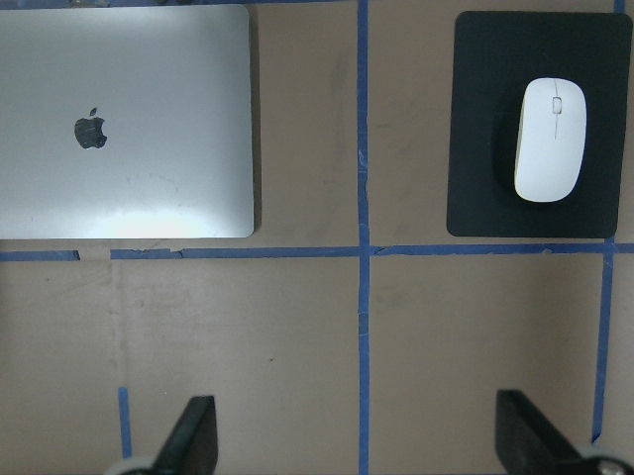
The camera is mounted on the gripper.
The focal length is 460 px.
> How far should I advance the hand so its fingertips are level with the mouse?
263 millimeters.
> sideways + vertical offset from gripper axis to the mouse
Right: 193 millimeters, up: 122 millimeters.
